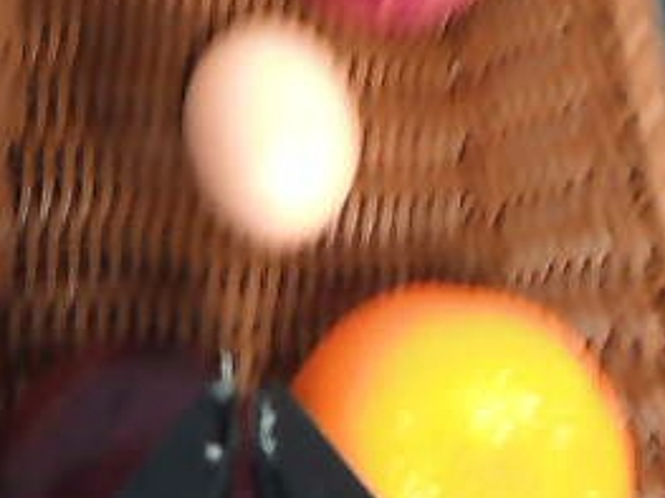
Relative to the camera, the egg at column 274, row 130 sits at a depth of 11 inches.
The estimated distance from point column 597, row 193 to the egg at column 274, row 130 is 3 inches.
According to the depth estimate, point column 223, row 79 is 11 inches from the camera.
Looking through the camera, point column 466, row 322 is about 10 inches away.
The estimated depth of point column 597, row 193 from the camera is 12 inches.
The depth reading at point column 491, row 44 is 13 inches.
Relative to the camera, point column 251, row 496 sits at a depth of 4 inches.
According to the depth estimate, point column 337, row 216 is 13 inches from the camera.
